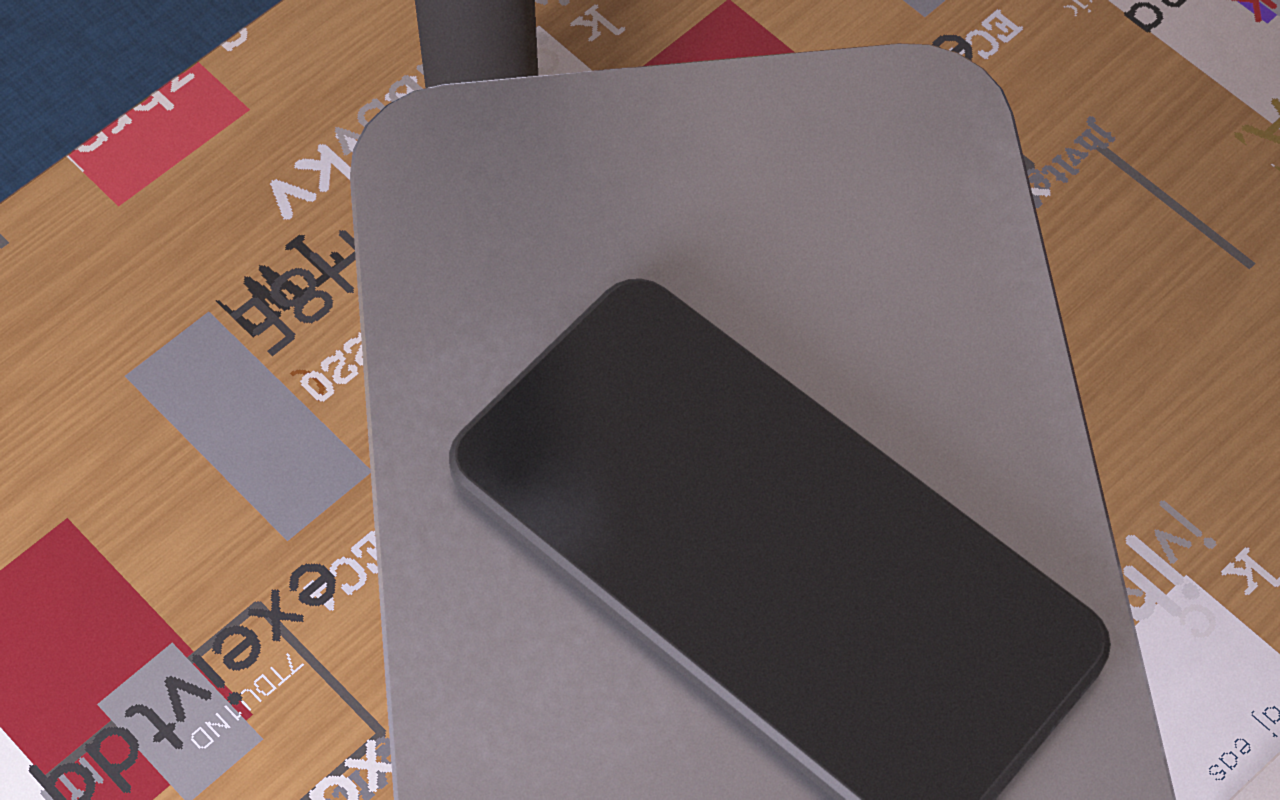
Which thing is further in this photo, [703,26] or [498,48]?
[703,26]

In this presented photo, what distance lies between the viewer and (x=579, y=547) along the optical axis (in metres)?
0.514

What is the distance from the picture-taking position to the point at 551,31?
2.967ft

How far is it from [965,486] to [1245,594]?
0.976 feet

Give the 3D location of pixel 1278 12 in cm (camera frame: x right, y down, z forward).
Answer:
(25.2, -15.3, 91.2)

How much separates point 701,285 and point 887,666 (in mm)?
109

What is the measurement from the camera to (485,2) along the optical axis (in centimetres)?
73.7

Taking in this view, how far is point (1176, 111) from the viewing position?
889mm

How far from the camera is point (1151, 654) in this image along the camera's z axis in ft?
2.567

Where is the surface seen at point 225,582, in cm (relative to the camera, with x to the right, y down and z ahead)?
(-14.2, 6.2, 79.2)

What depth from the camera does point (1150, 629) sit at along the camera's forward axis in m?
0.787

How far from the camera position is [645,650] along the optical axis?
0.511 meters

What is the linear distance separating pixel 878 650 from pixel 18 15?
1393 millimetres

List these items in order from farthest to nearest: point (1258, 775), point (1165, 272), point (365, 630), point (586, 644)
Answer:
point (1165, 272)
point (365, 630)
point (1258, 775)
point (586, 644)

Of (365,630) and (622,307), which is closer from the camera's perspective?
(622,307)

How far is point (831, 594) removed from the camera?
0.509 meters

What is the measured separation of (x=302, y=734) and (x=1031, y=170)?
344mm

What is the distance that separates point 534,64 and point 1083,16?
0.807 ft

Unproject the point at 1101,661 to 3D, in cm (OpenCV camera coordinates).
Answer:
(10.0, 5.7, 50.3)

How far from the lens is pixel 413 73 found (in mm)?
894

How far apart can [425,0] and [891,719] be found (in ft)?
1.116

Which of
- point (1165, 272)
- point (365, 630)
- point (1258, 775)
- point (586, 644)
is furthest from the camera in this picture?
point (1165, 272)
